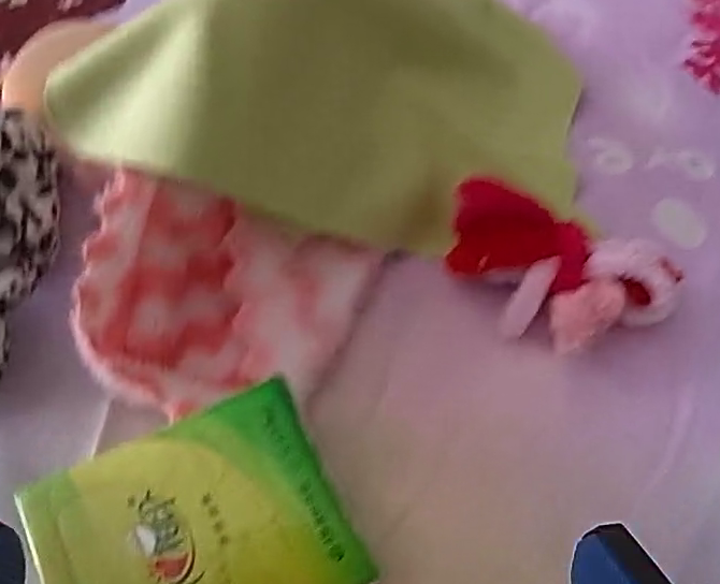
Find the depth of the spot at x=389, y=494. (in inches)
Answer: 5.7in, roughly.
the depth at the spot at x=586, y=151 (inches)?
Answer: Somewhere near 8.0in.
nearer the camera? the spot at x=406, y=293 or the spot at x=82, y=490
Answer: Should be the spot at x=82, y=490.
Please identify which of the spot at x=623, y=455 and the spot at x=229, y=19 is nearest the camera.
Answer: The spot at x=229, y=19 is nearer the lens.
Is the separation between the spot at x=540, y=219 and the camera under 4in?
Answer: no
